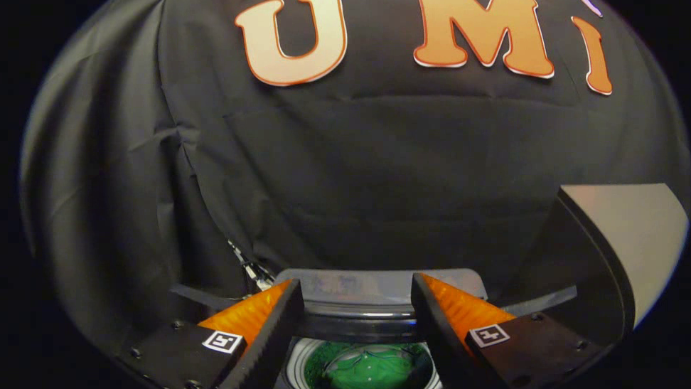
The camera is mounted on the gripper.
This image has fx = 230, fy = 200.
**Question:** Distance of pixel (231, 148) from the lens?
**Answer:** 64 cm

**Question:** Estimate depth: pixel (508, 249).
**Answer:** 65 cm

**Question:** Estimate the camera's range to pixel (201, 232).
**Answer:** 64 cm

